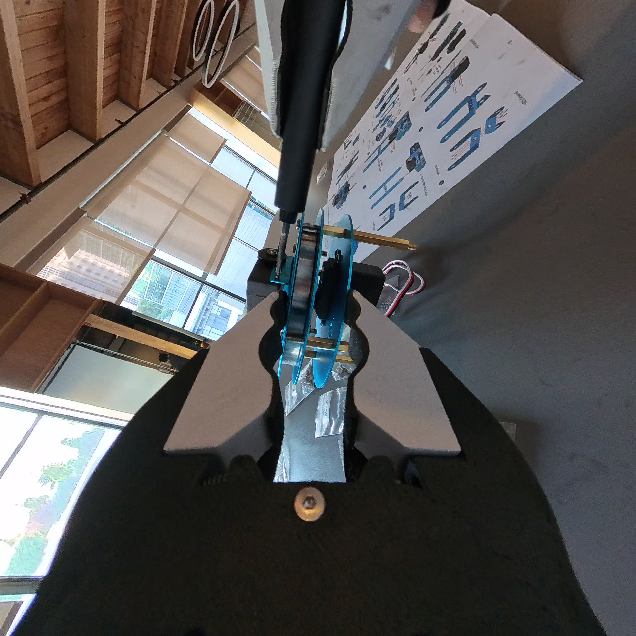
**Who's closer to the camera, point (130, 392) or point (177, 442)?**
point (177, 442)

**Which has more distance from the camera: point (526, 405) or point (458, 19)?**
point (458, 19)

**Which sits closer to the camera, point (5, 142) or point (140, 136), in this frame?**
point (5, 142)

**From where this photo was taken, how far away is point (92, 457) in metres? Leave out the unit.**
2.58

